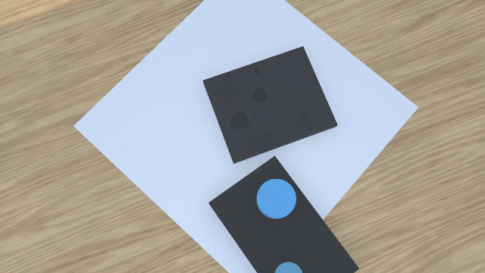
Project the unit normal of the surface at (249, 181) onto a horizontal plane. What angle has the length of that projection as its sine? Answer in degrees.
0
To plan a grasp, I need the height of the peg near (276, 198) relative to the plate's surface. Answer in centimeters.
1.5
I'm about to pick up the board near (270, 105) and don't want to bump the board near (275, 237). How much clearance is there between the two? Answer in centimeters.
1.2
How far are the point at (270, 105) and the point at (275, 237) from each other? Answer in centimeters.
18.7
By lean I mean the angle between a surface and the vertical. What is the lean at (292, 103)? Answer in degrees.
90
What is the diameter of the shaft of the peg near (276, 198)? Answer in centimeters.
5.2
